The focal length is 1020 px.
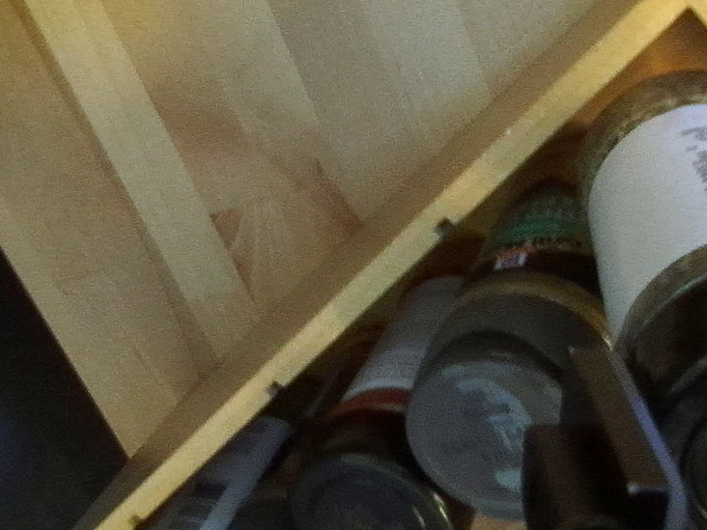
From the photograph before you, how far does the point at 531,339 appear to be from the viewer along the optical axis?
0.665ft

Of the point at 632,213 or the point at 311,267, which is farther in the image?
the point at 311,267

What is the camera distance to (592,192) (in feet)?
0.709

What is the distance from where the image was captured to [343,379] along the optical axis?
1.015ft

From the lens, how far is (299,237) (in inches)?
13.92

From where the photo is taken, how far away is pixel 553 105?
223 millimetres

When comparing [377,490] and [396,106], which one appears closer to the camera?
[377,490]

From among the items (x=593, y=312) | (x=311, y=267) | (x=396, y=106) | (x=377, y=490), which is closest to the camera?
(x=593, y=312)

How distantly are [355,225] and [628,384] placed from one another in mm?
209

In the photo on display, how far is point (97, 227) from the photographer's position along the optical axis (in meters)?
0.383

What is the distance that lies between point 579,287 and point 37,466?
44.7 centimetres

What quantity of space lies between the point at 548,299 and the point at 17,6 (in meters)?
0.225

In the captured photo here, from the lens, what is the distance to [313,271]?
35.9 centimetres

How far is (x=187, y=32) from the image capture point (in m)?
0.329

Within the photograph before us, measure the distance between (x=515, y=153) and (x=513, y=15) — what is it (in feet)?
0.255

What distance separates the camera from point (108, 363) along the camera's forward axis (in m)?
0.416

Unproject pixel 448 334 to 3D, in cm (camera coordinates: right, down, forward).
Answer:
(2.0, 1.5, 21.5)

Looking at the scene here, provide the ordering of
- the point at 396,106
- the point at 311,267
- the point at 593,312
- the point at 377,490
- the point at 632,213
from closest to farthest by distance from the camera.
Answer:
1. the point at 632,213
2. the point at 593,312
3. the point at 377,490
4. the point at 396,106
5. the point at 311,267

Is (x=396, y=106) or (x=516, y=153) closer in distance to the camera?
(x=516, y=153)

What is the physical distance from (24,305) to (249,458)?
0.315m

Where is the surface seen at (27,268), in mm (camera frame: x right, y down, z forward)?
(-130, 2, 406)

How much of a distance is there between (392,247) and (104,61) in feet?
0.502

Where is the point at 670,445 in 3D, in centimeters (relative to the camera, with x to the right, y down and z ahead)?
(4.4, 2.5, 14.0)
